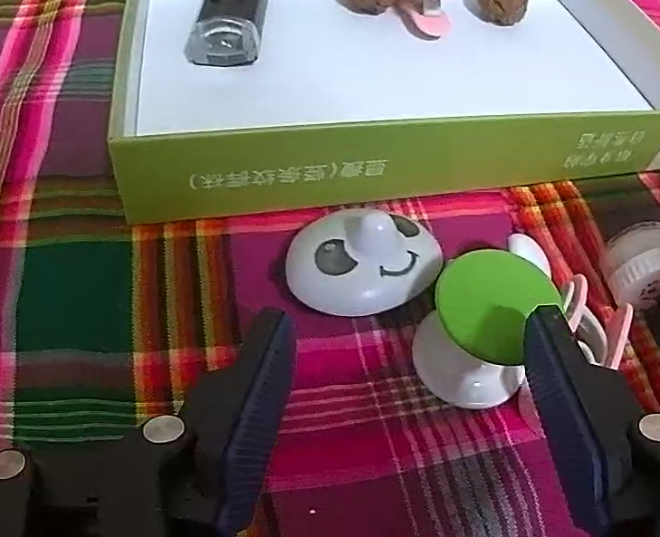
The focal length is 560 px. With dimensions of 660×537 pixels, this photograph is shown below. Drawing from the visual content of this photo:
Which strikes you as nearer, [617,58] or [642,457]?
[642,457]

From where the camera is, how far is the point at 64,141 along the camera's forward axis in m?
0.183

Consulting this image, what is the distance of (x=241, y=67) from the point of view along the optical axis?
0.215 meters

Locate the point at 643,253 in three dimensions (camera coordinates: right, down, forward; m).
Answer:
(0.096, -0.002, 0.153)

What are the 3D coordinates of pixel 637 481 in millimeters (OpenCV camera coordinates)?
(43, 33, 69)

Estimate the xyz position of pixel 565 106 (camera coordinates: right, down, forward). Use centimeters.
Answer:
(10.5, -7.1, 22.5)

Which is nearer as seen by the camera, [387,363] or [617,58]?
[387,363]

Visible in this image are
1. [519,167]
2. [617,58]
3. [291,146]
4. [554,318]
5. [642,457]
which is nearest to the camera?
[642,457]

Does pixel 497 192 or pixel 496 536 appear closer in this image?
pixel 496 536

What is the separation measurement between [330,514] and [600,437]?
2.94 inches

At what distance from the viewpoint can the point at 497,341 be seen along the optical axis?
126mm

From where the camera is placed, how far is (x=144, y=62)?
0.690ft

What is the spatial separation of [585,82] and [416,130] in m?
0.137

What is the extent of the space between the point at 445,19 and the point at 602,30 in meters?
0.095

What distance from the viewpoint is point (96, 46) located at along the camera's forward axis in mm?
216

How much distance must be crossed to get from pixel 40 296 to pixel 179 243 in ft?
0.154

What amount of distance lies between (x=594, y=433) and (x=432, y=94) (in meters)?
0.173

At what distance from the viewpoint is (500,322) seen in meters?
0.129

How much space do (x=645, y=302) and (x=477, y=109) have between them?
10.5 centimetres

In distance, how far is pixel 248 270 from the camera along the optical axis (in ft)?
0.538

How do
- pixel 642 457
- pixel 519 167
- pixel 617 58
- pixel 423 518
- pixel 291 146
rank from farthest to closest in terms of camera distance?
1. pixel 617 58
2. pixel 519 167
3. pixel 291 146
4. pixel 423 518
5. pixel 642 457

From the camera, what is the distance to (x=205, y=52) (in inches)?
8.13

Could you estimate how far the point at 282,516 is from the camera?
126mm
